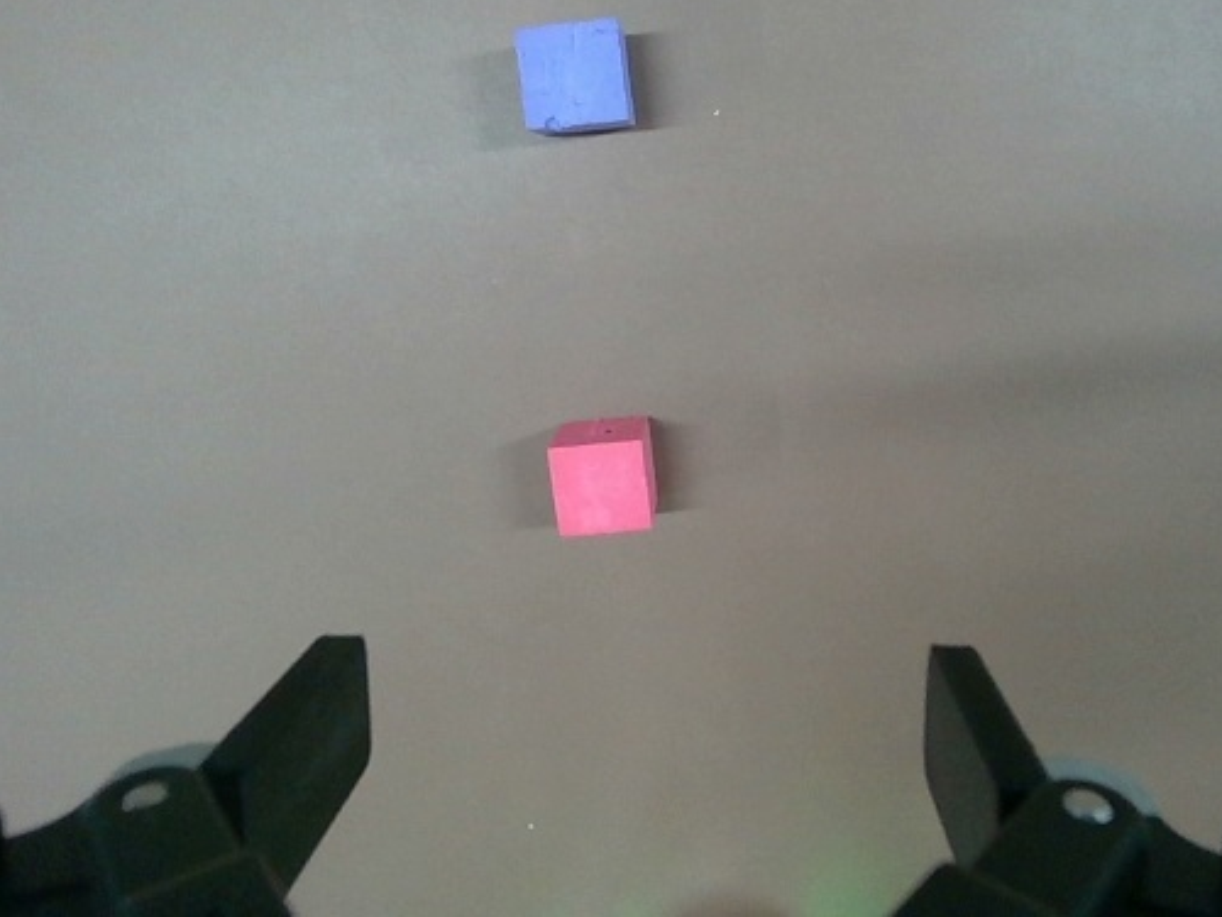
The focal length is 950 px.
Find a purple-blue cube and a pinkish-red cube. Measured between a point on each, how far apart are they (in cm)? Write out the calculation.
Purple-blue cube: pixel (573, 67), depth ≈ 55.3 cm
Pinkish-red cube: pixel (600, 458), depth ≈ 59.0 cm
Offset across the image ≈ 23.3 cm
Depth offset = 59.0 - 55.3 = 3.7 cm
Distance = √(offset across the image² + depth offset²) = √(23.3² + 3.7²) = 23.6 cm
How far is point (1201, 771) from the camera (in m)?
0.693
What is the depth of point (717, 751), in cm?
68.8
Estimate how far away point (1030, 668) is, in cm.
67.8
